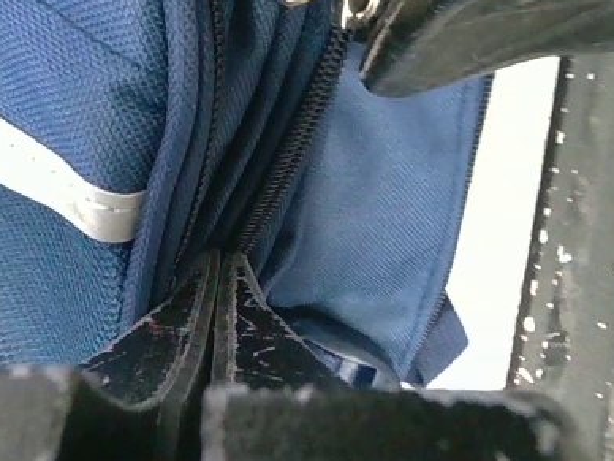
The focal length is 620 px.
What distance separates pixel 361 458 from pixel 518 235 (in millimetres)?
254

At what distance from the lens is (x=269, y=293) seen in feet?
0.56

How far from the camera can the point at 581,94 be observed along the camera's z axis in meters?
0.26

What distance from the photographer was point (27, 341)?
0.11m

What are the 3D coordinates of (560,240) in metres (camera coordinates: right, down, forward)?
(0.106, 0.003, 0.271)

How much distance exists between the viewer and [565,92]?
0.26 m

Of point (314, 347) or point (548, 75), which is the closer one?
point (314, 347)

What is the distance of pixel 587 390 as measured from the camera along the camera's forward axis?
0.28 metres

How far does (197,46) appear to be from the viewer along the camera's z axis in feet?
0.28

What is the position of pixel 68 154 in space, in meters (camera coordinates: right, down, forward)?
(-0.035, -0.011, 0.088)

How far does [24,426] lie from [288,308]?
14.5 cm

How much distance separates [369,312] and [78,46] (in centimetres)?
12.0

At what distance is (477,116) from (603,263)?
0.439 feet

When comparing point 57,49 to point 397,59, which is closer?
point 57,49

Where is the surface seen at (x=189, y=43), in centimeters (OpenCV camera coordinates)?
(-1.7, -2.6, 8.4)

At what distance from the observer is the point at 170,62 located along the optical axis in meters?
0.09

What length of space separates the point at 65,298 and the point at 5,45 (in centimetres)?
4.5

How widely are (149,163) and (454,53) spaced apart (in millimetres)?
53

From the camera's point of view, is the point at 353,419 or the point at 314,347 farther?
the point at 314,347

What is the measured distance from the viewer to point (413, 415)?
34 mm

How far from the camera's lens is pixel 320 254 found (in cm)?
16.8

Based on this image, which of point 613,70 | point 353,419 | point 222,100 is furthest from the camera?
point 613,70

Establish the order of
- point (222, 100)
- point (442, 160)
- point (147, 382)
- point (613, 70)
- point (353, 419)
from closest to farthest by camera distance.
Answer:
point (353, 419), point (147, 382), point (222, 100), point (442, 160), point (613, 70)
